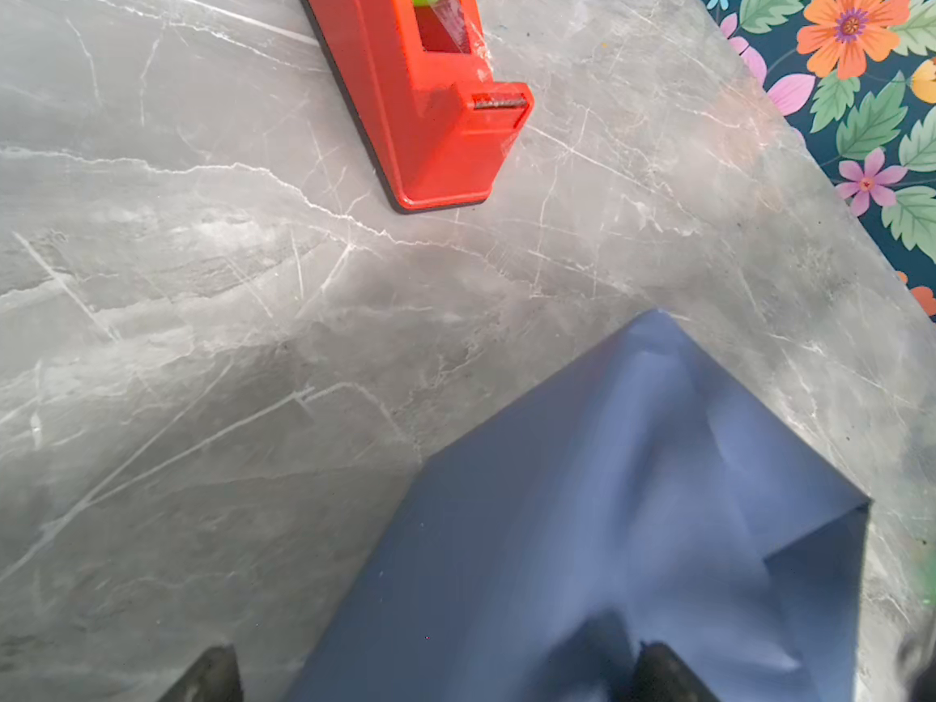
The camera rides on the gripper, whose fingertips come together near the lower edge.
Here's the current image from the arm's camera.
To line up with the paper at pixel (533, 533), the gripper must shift right.
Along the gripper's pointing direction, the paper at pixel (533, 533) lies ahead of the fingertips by 2 cm.
